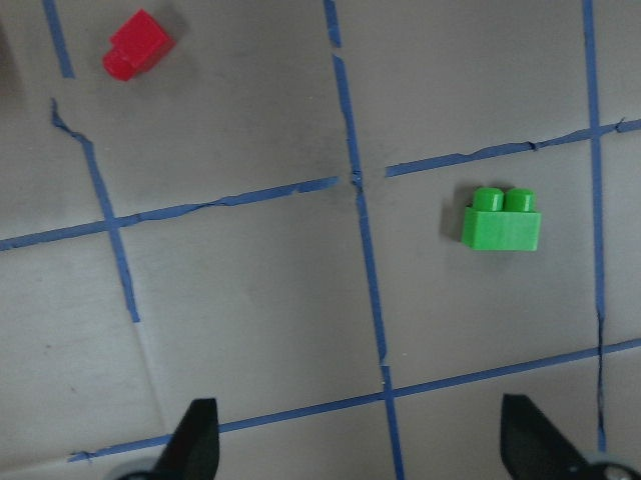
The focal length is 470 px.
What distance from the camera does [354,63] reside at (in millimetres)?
409

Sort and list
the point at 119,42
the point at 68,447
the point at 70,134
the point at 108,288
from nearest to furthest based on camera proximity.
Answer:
1. the point at 119,42
2. the point at 70,134
3. the point at 108,288
4. the point at 68,447

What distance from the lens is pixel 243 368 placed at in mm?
474

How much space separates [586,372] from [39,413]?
574 mm

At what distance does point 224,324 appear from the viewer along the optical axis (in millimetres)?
461

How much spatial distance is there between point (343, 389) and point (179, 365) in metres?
0.169

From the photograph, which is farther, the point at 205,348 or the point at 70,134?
the point at 205,348

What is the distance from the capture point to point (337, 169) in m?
0.430

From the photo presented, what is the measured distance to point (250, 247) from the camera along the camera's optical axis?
1.454ft

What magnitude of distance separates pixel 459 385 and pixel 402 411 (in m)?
0.067

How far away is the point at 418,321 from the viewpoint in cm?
47.3

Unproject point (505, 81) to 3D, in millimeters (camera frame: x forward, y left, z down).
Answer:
(421, -165, -144)

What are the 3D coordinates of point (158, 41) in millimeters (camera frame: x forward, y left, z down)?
(384, 135, -164)

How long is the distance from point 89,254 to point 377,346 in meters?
0.293

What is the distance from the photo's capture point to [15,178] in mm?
414

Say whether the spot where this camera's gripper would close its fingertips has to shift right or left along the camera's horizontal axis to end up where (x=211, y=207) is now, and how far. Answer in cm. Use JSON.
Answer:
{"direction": "left", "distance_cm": 11.4}

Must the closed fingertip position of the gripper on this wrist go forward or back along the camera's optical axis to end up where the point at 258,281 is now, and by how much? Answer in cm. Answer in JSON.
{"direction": "forward", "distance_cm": 29.2}

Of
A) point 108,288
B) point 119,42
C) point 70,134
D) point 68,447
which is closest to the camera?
point 119,42

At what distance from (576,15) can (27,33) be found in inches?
18.66

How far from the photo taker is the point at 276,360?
18.66 inches

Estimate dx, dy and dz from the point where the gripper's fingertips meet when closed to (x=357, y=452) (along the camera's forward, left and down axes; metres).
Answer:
(0.347, -0.026, 0.174)

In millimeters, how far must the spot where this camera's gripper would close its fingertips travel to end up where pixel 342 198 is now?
294

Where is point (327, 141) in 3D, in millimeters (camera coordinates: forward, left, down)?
(424, -4, -90)

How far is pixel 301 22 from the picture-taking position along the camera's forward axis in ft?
1.307

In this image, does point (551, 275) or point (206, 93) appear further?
point (551, 275)

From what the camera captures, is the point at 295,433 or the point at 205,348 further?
the point at 295,433

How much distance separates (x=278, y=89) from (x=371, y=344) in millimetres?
264
